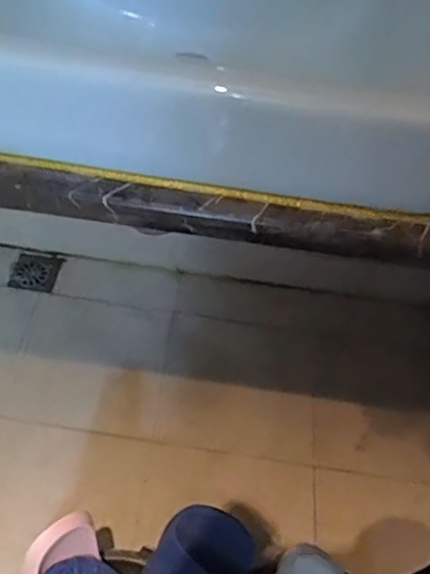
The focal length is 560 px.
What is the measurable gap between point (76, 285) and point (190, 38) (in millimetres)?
680

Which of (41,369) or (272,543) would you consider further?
(41,369)

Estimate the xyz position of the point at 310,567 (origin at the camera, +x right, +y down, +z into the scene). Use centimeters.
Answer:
(11.6, 34.8, 71.2)

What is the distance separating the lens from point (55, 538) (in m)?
0.61

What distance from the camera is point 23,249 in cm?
127.2

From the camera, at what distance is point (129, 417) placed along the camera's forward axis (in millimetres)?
1029

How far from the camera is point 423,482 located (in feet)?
3.40

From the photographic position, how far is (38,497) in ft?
3.04

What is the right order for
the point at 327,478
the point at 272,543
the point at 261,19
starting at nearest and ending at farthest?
the point at 261,19, the point at 272,543, the point at 327,478

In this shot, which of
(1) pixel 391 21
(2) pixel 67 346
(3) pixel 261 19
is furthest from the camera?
(2) pixel 67 346

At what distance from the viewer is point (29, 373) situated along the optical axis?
1.08m

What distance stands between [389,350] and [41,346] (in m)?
0.72

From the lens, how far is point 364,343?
120.3 centimetres

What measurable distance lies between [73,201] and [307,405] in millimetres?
765

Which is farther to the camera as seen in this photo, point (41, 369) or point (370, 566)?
point (41, 369)

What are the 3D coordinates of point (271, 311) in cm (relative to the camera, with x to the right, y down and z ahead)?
(11.8, 5.2, 121.5)

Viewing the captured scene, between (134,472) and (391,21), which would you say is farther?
(134,472)

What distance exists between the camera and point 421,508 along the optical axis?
1001 millimetres

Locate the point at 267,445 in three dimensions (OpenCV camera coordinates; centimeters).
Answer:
(9.5, 29.1, 104.8)

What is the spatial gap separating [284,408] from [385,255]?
675 mm

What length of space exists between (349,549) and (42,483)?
20.85 inches

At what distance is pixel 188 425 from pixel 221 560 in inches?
16.24

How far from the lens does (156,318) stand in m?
1.20
